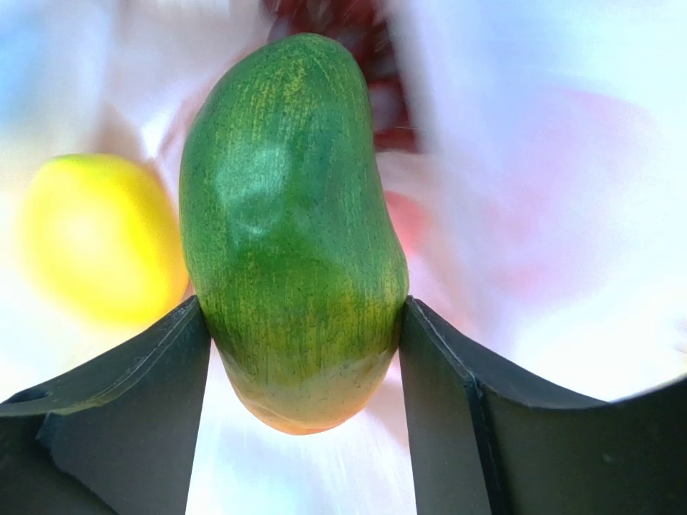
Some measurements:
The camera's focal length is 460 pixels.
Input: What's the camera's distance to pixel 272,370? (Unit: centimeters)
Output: about 12.1 centimeters
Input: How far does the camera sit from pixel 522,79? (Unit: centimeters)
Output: about 25.6 centimeters
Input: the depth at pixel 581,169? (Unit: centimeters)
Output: about 27.8 centimeters
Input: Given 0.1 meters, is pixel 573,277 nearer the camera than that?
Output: no
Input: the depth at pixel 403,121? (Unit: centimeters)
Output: about 20.6 centimeters
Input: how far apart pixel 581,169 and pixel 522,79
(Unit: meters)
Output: about 0.064 meters
